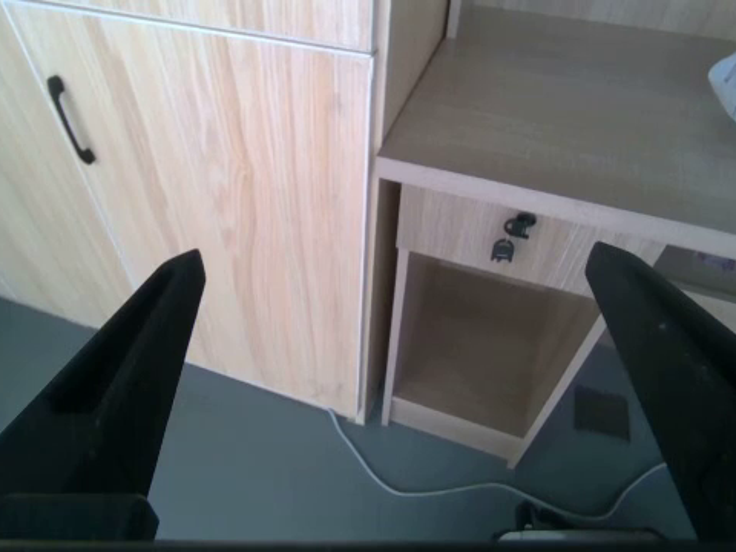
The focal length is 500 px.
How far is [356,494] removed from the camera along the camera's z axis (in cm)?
93.5

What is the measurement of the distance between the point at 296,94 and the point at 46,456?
19.11 inches

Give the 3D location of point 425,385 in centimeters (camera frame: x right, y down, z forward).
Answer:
(11.0, 21.4, 97.3)

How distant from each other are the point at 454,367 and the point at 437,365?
0.109 feet

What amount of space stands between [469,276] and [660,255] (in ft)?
1.983

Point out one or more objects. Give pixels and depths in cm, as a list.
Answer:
- cabinet [239, 169]: 59.8 cm

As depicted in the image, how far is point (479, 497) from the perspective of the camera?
94.8cm

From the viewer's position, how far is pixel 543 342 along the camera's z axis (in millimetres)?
966

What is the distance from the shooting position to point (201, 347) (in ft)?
3.085

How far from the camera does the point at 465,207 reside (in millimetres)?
561

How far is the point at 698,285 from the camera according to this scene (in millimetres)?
565

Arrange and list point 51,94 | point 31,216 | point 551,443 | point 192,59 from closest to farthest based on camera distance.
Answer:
point 192,59, point 51,94, point 31,216, point 551,443

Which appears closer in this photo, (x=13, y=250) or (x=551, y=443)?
(x=13, y=250)

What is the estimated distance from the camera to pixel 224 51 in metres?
0.495

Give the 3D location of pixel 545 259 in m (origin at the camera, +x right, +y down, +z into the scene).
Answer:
(0.202, -0.017, 0.584)

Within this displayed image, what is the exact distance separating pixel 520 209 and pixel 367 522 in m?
0.661

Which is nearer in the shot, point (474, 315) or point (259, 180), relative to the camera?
point (259, 180)

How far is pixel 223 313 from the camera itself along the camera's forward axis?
83.1 cm
